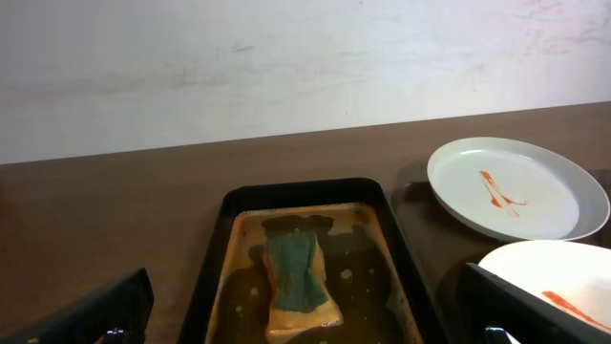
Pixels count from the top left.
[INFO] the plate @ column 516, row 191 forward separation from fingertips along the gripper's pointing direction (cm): 26.5
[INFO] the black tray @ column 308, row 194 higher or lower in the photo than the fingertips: higher
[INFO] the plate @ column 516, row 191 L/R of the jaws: right
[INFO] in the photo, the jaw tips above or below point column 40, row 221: below
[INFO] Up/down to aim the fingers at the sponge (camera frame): down
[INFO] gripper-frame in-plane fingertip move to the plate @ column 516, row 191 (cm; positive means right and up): [26.4, -11.8]
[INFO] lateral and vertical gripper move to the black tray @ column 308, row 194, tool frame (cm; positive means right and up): [0.4, -12.5]
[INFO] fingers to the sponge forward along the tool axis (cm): 10.8
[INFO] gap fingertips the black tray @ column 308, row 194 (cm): 29.8
